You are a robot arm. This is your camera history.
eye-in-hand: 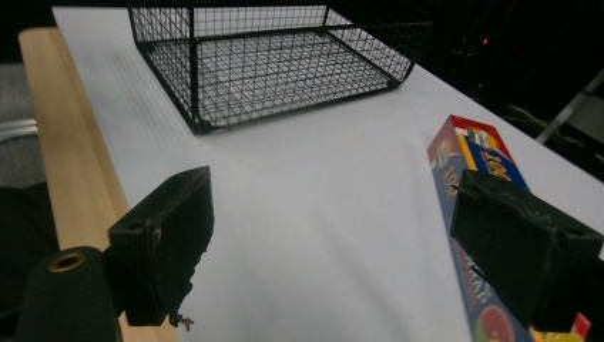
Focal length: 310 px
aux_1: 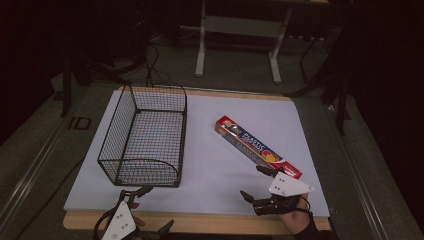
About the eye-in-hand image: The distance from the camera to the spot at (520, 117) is 165cm.
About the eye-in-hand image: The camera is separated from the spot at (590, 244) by 6cm.
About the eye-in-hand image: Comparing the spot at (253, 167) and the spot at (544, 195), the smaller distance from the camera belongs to the spot at (253, 167).
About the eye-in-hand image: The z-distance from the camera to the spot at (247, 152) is 31cm.
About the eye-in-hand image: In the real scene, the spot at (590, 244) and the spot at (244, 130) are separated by 30cm, point to point.
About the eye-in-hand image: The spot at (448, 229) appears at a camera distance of 29cm.
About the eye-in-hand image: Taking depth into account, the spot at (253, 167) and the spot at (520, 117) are 185cm apart.
